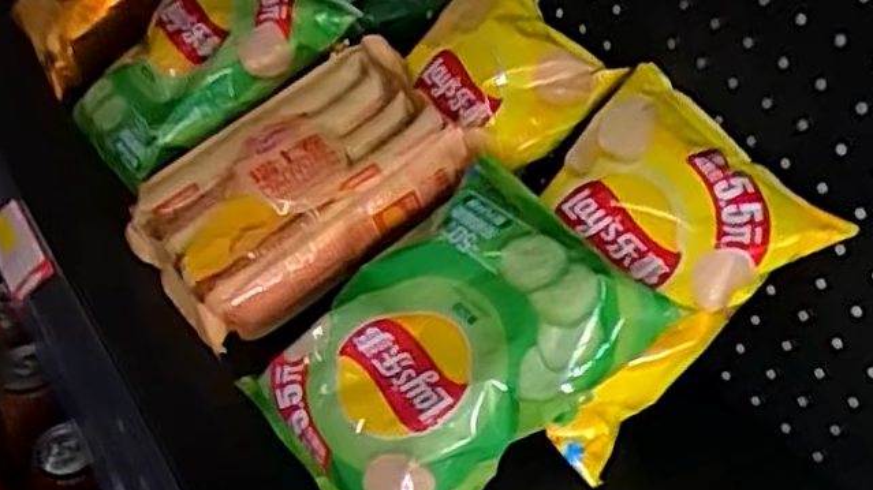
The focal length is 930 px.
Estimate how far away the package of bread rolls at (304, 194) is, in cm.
61.3
